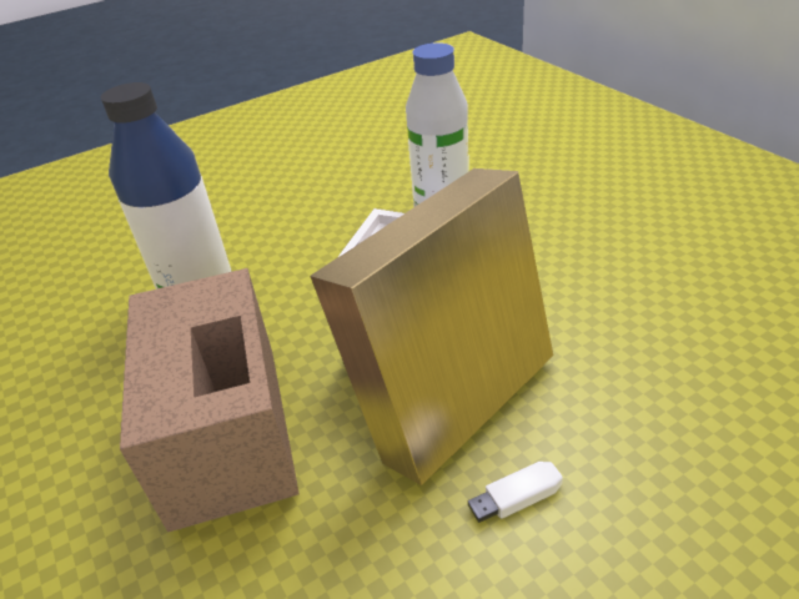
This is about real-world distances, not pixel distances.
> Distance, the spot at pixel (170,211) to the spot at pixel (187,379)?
about 0.143 m
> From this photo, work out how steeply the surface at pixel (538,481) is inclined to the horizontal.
about 1°
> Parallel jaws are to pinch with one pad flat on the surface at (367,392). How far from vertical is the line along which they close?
about 90°
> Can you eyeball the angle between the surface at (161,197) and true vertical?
about 0°
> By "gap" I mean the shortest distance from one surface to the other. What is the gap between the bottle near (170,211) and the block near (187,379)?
about 0.056 m
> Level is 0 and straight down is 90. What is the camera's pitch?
about 40°
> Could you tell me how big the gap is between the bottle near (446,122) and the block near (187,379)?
about 0.180 m
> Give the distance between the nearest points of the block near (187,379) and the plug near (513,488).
about 0.093 m
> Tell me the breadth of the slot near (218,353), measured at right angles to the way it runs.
about 0.028 m
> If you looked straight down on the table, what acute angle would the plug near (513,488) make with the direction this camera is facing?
about 70°
